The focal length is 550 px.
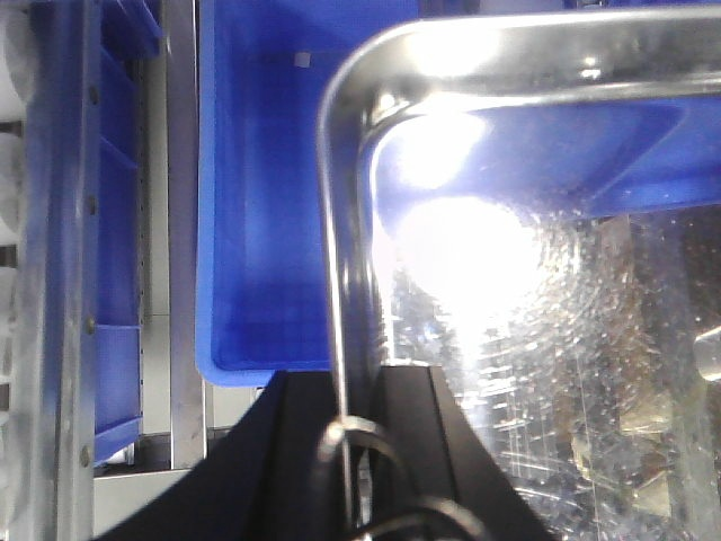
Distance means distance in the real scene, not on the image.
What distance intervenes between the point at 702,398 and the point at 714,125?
0.083 m

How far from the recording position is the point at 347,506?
0.289 ft

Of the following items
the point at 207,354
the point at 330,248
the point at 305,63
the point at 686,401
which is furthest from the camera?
the point at 305,63

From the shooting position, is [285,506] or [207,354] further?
[207,354]

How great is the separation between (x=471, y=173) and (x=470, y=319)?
0.140ft

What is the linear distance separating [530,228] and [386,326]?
5.7cm

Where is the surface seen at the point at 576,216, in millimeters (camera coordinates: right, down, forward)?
(73, -9, 176)

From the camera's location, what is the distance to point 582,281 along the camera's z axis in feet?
0.557

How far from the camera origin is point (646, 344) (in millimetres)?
169

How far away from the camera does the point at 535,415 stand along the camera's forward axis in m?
0.159

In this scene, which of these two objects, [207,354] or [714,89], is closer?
[714,89]

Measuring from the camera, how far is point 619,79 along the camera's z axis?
5.96 inches

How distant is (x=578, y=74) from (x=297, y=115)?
1.832 ft

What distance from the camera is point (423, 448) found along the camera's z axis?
0.087 meters

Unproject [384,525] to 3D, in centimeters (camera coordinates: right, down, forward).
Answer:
(0.6, 4.0, 7.9)

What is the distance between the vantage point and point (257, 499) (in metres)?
0.073

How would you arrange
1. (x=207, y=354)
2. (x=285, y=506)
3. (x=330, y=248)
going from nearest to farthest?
(x=285, y=506) → (x=330, y=248) → (x=207, y=354)

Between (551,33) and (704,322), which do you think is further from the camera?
(704,322)

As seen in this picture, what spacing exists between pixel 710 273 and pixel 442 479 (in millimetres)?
148

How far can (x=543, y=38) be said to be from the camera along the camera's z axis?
13.6 centimetres

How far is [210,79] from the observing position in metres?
0.553

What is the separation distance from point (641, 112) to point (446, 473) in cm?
13.1

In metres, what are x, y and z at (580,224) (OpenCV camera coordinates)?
(0.074, -0.006, 0.176)
